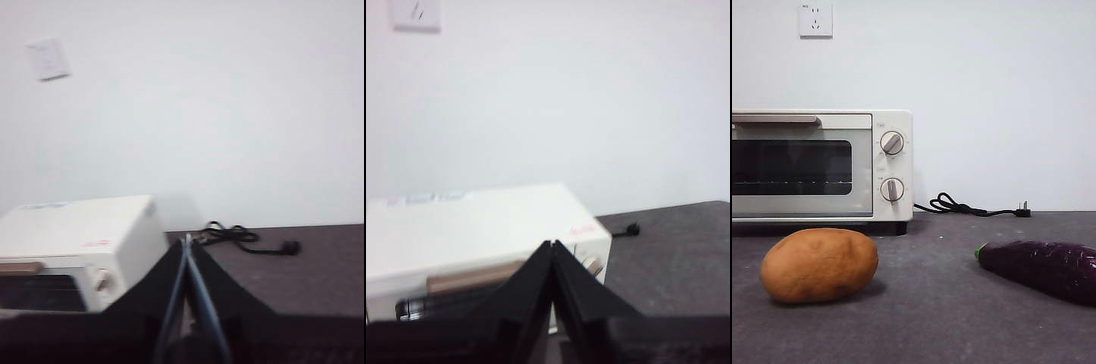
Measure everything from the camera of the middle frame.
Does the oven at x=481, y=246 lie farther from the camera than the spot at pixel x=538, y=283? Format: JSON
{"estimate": true}
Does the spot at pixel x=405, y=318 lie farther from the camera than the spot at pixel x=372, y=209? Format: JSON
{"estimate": false}
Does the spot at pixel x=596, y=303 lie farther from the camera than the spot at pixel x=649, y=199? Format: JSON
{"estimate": false}
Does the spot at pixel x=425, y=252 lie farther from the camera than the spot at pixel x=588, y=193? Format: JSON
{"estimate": false}
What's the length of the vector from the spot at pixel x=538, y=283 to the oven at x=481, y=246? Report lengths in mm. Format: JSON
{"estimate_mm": 410}
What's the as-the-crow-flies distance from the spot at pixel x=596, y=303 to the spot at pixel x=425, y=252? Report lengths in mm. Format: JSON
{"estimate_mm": 429}
